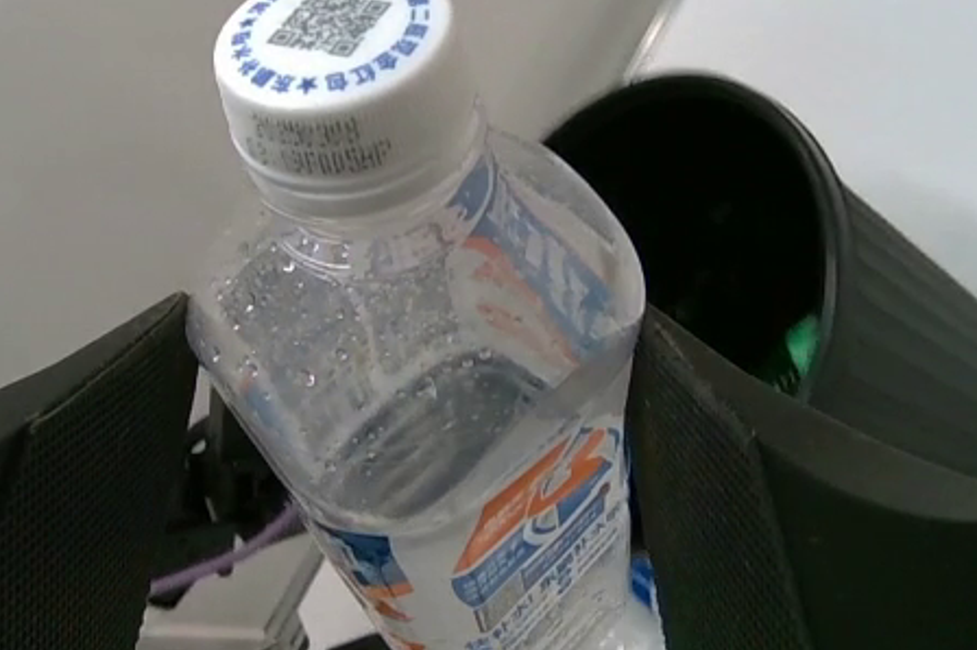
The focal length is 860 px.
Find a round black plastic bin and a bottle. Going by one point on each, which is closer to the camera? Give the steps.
Round black plastic bin: pixel (742, 221), depth ≈ 49.5 cm
Bottle: pixel (413, 326), depth ≈ 12.5 cm
Compare the depths: 12.5 < 49.5
Answer: bottle
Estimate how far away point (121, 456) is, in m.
0.107
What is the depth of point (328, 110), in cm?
10.3
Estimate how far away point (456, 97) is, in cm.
11.0
